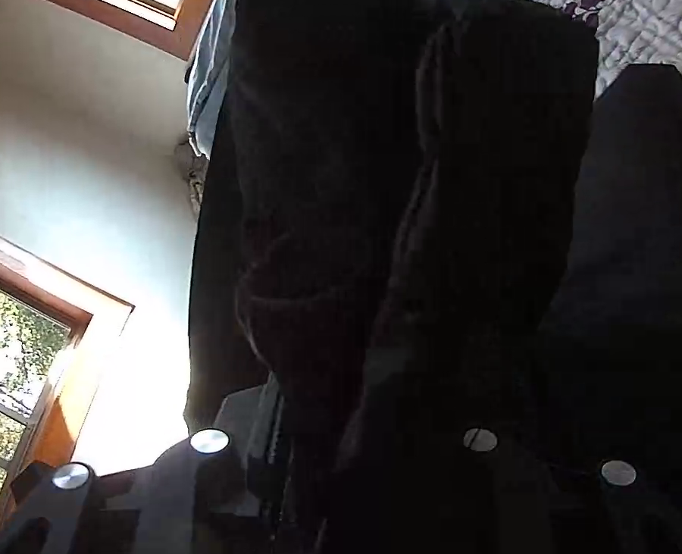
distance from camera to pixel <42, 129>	2.0 m
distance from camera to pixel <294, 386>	0.1 m
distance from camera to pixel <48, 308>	1.7 m
